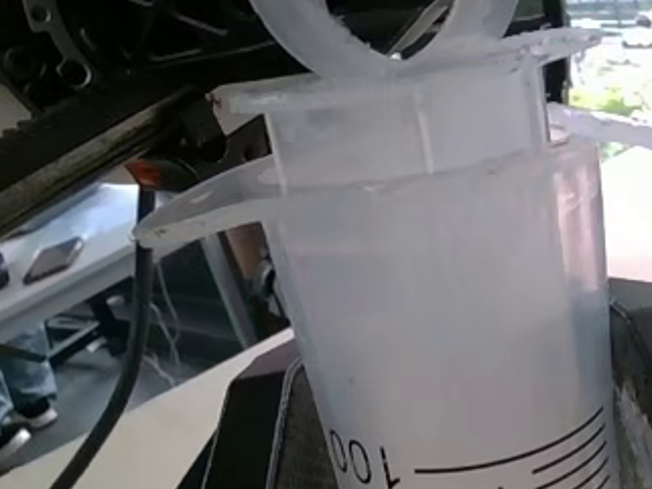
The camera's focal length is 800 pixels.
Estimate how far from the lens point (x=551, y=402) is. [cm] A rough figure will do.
Approximately 7 cm.

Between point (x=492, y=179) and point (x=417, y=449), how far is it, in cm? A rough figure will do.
Close to 3 cm.

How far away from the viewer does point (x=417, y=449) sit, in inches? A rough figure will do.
Somewhere near 3 in.

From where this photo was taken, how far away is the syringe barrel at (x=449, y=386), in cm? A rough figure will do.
Looks like 7 cm.

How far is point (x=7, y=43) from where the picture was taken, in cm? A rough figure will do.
About 13 cm from the camera.

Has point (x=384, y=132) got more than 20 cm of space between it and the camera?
no

